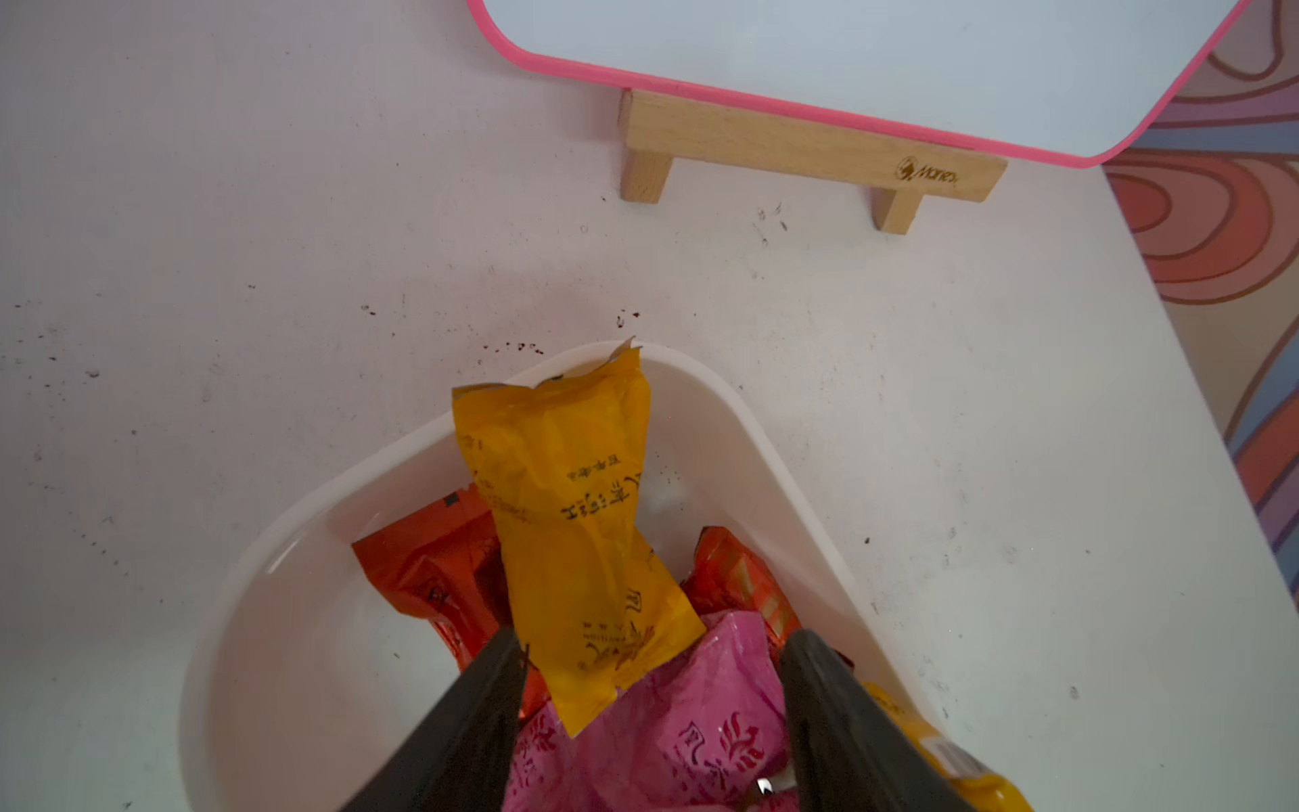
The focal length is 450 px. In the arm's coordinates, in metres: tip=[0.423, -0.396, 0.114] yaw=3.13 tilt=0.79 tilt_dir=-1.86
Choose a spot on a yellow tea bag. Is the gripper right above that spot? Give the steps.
Yellow tea bag: at (569, 535)
Spot straight below the gripper: (616, 626)
Offset right in the image ~ -0.016 m
Offset up in the image ~ 0.024 m
Image right, in the arm's axes = (cos(yaw), sin(yaw)) = (cos(3.13), sin(3.13)) = (-1.000, 0.012)
Image up, in the arm's axes = (-sin(yaw), cos(yaw)) = (-0.012, -1.000)
Move = offset right * image right + offset up * image up = -0.016 * (-1.000, 0.012) + 0.024 * (-0.012, -1.000) = (0.016, -0.024) m
New position = tip + move = (0.423, -0.396) + (0.016, -0.024) = (0.439, -0.420) m
Distance to move = sqrt(0.016**2 + (-0.024)**2) = 0.029 m
Lined up (within 0.02 m)? 0.029 >= 0.02, so no
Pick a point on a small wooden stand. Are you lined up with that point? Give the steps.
Small wooden stand: at (809, 151)
Spot straight below the gripper: (616, 626)
Offset right in the image ~ 0.082 m
Offset up in the image ~ 0.176 m
Image right, in the arm's axes = (cos(yaw), sin(yaw)) = (cos(3.13), sin(3.13)) = (-1.000, 0.012)
Image up, in the arm's axes = (-sin(yaw), cos(yaw)) = (-0.012, -1.000)
Move = offset right * image right + offset up * image up = 0.082 * (-1.000, 0.012) + 0.176 * (-0.012, -1.000) = (-0.084, -0.175) m
New position = tip + move = (0.423, -0.396) + (-0.084, -0.175) = (0.339, -0.571) m
Distance to move = sqrt((-0.084)**2 + (-0.175)**2) = 0.194 m
Lined up (within 0.02 m)? 0.194 >= 0.02, so no
